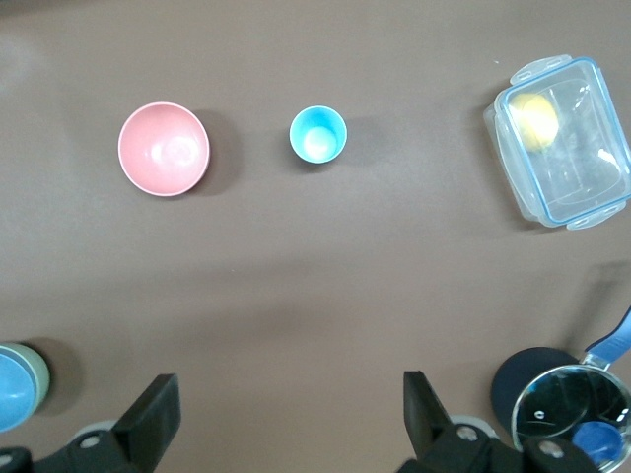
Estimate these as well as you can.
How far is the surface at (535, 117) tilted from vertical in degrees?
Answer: 82
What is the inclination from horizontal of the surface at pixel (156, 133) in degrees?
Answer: 25
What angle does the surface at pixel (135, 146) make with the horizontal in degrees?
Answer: 35
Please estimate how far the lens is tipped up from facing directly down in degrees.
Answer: 6
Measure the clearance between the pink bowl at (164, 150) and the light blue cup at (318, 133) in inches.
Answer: 5.0
